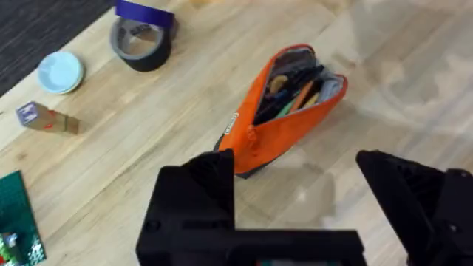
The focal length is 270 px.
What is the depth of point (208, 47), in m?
0.49
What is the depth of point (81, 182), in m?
0.46
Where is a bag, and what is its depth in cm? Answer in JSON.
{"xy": [298, 91], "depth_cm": 43.0}
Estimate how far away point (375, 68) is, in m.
0.46
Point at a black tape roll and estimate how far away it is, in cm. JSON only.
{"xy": [145, 61], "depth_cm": 45.9}
